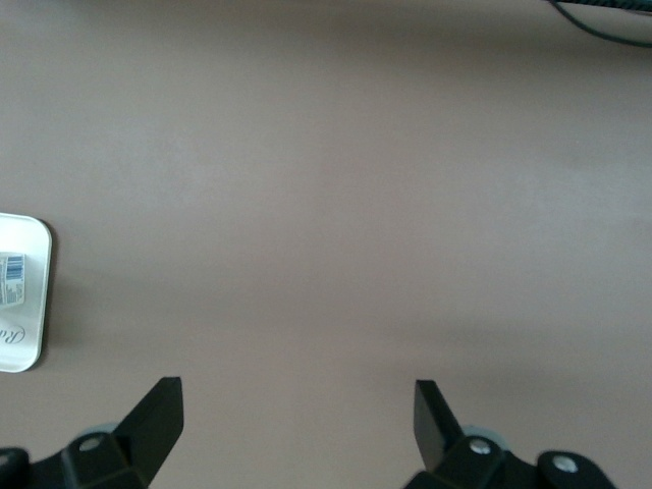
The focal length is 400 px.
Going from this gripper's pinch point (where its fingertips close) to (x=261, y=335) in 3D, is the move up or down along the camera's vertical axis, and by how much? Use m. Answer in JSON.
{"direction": "down", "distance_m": 0.067}

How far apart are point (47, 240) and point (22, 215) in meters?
0.05

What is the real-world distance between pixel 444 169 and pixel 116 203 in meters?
0.46

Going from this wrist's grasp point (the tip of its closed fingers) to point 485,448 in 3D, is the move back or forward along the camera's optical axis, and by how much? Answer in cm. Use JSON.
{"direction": "back", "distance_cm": 6.1}

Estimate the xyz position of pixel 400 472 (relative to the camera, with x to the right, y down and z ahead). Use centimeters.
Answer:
(10.5, 32.8, 56.8)

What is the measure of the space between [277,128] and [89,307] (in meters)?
0.37

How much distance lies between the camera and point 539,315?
0.56 m

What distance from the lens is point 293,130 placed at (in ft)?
1.79

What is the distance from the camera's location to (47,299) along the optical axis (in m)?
0.55

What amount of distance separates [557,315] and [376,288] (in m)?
0.26

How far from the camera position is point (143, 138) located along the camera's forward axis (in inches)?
21.43

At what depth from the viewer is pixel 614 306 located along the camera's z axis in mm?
557

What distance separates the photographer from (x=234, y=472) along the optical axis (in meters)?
0.57

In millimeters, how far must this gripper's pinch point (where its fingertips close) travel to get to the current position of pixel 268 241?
400

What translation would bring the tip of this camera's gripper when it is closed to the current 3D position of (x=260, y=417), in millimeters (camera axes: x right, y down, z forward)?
(-87, 186, 399)

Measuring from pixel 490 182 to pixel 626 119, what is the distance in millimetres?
209

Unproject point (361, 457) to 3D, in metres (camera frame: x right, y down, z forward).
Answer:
(0.047, 0.306, 0.567)

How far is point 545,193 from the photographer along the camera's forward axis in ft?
1.80

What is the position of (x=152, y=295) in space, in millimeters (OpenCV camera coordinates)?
(-249, 70, 555)

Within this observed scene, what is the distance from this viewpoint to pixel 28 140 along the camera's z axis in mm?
544

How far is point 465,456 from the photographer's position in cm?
10.1

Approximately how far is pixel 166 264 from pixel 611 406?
669 millimetres
